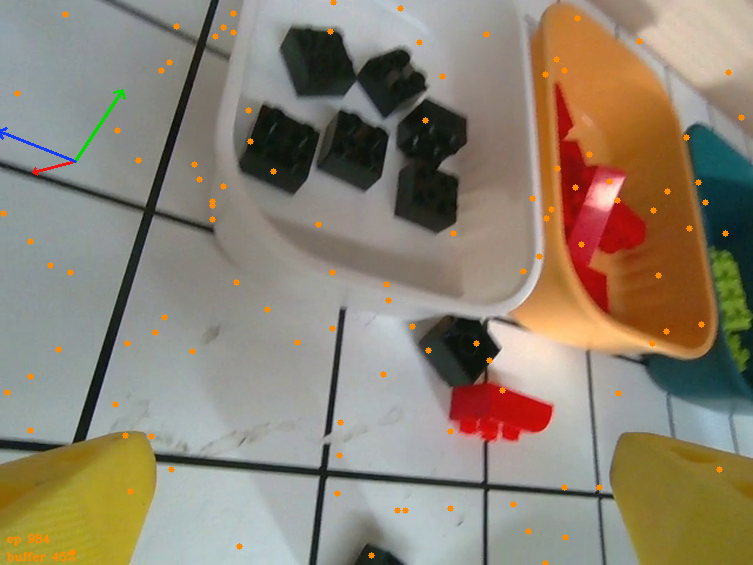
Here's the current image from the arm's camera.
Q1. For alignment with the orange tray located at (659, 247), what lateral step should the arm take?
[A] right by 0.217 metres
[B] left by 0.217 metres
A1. A

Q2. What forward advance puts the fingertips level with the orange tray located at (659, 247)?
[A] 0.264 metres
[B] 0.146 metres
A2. A

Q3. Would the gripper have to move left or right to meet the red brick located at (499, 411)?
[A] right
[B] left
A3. A

